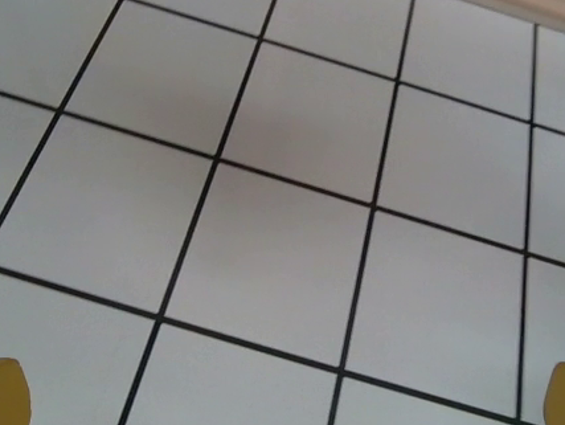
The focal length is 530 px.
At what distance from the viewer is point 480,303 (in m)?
0.307

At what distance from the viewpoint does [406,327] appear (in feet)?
0.966

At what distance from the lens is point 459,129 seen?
0.355 meters

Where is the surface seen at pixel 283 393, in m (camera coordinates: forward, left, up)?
(0.270, -0.001, -0.093)

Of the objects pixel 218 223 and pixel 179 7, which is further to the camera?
pixel 179 7

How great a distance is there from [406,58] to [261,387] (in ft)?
0.806

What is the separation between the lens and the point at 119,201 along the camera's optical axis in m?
0.297

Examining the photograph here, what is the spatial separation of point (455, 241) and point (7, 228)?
258mm

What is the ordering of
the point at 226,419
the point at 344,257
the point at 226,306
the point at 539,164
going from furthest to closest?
the point at 539,164, the point at 344,257, the point at 226,306, the point at 226,419

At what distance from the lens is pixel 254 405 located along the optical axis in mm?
266

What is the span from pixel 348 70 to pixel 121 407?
0.252 m

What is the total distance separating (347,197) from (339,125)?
52 mm

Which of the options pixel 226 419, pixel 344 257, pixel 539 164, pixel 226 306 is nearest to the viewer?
pixel 226 419

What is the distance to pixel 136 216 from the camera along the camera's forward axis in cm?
29.5

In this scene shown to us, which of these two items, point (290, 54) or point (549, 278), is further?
point (290, 54)

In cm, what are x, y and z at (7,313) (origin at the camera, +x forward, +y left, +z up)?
(26.4, 13.9, -5.1)

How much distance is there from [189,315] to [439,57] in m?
0.254

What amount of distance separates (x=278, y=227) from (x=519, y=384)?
0.160 metres

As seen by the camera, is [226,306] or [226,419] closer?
[226,419]

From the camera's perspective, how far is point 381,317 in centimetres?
29.5

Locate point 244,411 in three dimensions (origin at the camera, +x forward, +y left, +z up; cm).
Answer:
(26.4, 1.9, -9.9)

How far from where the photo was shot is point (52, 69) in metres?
0.324

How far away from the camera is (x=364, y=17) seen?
38.2 centimetres
